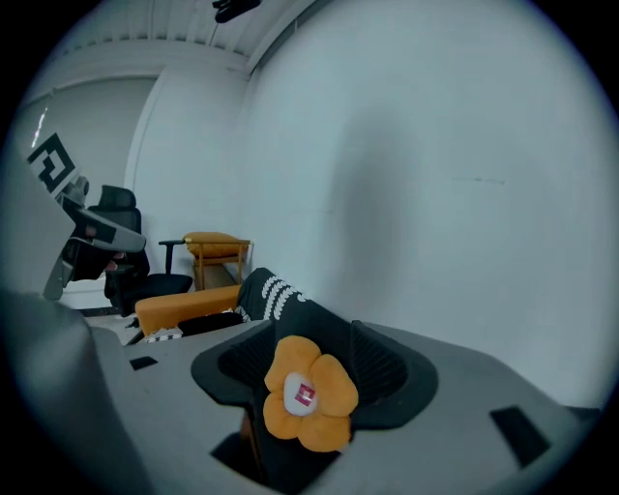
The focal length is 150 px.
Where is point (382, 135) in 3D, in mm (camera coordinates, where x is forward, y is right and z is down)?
(276, 161, -271)

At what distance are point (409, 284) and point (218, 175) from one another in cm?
161.1

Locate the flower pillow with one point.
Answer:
(308, 395)

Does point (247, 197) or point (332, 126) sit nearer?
point (332, 126)

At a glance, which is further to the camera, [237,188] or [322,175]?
[237,188]

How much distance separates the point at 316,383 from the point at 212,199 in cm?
152.3

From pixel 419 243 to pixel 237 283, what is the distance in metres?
1.12

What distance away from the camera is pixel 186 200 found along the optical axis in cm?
102.1

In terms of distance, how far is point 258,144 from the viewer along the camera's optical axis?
81.5cm

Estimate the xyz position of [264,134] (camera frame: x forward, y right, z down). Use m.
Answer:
(0.753, -0.310, -0.723)

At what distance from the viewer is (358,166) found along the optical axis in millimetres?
335

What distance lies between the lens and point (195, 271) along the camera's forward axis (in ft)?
3.45

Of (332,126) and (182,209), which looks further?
(182,209)

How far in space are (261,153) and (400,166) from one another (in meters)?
0.83

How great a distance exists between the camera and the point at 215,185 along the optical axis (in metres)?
1.15

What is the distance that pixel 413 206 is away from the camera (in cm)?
25.2

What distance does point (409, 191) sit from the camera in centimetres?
25.4

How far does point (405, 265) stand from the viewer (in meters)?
0.27
